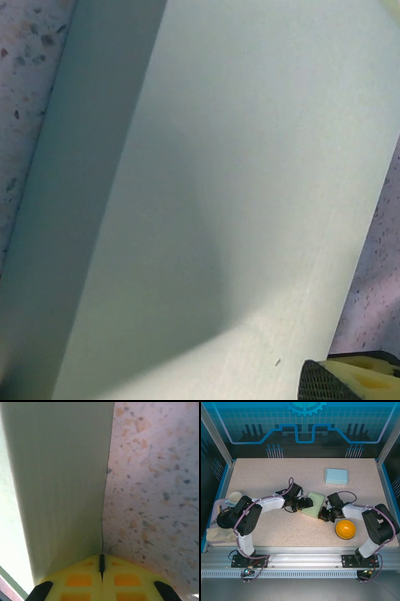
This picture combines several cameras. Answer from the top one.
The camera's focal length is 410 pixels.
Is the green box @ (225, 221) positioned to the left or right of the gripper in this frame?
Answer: right
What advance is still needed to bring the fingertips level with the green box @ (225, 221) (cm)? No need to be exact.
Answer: approx. 2 cm
